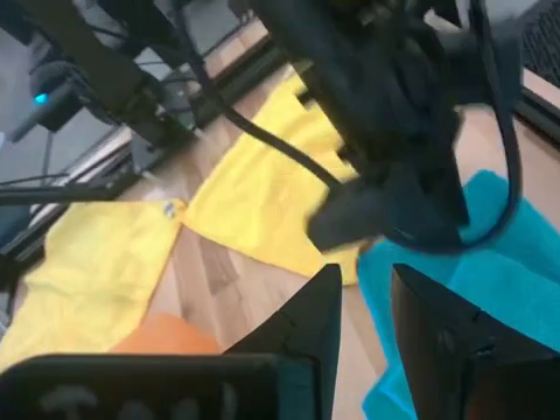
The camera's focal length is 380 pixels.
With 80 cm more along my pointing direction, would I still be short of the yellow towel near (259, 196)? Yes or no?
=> no
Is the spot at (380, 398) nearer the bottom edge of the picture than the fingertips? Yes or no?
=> Yes.
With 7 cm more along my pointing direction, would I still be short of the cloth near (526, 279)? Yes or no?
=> yes
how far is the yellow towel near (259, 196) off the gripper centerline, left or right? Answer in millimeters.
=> 95 mm to the left, roughly.
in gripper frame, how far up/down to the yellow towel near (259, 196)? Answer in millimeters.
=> Go 86 mm down.
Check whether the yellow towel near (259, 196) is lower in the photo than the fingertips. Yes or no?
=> No.
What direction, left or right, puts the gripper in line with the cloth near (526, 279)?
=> That's right.
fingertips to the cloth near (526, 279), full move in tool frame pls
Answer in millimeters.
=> The gripper should go 127 mm to the right, 82 mm down and 135 mm forward.
